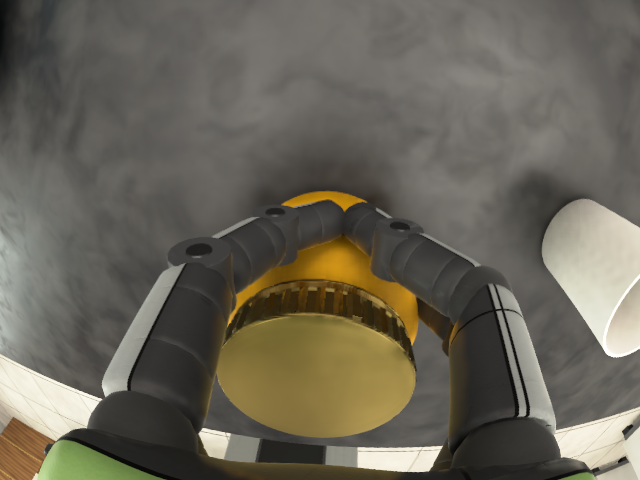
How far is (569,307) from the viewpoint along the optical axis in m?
0.213

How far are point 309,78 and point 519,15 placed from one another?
12.5 centimetres

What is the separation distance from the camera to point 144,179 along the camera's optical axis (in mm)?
189

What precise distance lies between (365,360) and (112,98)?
0.203 meters

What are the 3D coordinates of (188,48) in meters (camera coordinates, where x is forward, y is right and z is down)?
(0.152, -0.073, -0.106)

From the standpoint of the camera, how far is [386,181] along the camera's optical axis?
181 millimetres

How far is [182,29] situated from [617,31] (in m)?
0.268

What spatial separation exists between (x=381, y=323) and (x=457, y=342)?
43mm

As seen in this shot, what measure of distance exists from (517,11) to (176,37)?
0.190 meters

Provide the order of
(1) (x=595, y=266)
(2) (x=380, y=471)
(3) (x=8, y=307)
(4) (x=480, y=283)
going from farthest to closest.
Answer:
(3) (x=8, y=307) → (1) (x=595, y=266) → (4) (x=480, y=283) → (2) (x=380, y=471)

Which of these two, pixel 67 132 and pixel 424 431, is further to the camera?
pixel 424 431

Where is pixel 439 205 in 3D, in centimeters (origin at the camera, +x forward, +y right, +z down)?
(18.5, 7.0, -2.0)

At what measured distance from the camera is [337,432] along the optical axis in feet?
0.423

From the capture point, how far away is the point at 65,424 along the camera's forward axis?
2.166m

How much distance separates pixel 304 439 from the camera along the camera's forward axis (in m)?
0.310

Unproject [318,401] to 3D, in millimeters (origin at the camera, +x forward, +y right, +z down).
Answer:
(118, -1, 63)

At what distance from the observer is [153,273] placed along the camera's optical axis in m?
0.222

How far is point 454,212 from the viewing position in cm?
18.6

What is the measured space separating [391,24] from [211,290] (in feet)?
0.503

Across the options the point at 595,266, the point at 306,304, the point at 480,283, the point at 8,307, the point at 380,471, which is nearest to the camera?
the point at 380,471

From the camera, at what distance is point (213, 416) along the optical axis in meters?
0.304

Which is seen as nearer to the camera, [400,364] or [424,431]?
[400,364]

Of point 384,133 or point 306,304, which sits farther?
point 384,133
